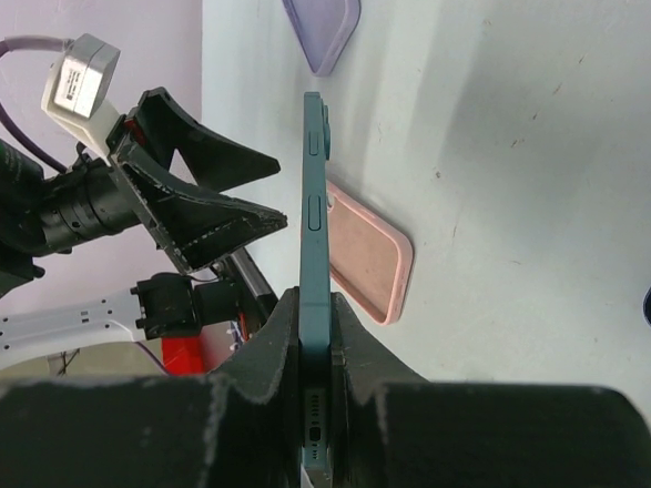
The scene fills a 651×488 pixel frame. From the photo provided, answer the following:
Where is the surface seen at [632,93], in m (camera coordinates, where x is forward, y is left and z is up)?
(0.178, -0.126, 0.061)

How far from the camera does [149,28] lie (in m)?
0.693

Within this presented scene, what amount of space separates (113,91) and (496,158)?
685 mm

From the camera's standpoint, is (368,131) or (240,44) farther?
(240,44)

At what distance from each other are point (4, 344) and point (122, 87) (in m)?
0.442

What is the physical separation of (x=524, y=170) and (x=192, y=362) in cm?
87.9

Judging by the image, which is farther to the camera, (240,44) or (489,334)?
(240,44)

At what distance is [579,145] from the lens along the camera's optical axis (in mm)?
199

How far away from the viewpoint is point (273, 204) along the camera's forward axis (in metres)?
0.519

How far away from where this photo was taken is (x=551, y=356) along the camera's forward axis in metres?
0.225

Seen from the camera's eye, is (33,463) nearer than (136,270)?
Yes

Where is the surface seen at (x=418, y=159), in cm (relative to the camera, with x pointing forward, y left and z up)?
(29.2, -6.2, 5.8)

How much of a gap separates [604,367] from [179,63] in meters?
0.759

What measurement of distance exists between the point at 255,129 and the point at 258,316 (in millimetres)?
246

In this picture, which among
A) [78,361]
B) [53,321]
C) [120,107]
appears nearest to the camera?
[53,321]

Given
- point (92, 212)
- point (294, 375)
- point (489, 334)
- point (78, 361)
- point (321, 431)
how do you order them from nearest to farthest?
point (294, 375), point (321, 431), point (489, 334), point (92, 212), point (78, 361)

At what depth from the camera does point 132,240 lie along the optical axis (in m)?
0.871

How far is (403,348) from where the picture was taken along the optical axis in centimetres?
33.4

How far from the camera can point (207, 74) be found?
2.261 ft

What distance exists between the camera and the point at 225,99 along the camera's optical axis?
625 millimetres

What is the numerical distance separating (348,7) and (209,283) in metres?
0.433

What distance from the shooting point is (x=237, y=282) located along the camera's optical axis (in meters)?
0.637

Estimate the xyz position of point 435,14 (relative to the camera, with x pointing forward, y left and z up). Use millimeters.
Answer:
(263, -67, 140)
